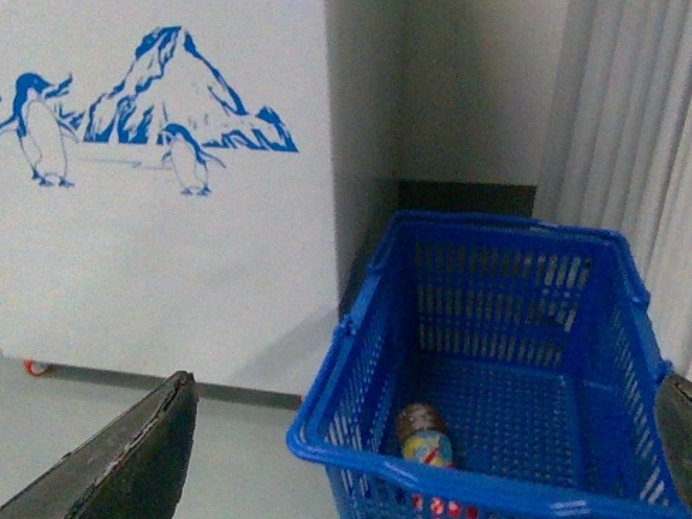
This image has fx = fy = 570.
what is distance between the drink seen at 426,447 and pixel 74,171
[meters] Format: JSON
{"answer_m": 0.517}

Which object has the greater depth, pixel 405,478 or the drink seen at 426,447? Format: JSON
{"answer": "drink seen at 426,447"}

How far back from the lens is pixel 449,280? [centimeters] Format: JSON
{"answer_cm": 81.9}

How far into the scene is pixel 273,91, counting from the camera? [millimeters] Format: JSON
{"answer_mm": 544}

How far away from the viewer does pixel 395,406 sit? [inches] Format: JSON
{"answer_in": 30.6}

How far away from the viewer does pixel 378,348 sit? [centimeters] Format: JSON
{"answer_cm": 68.6}

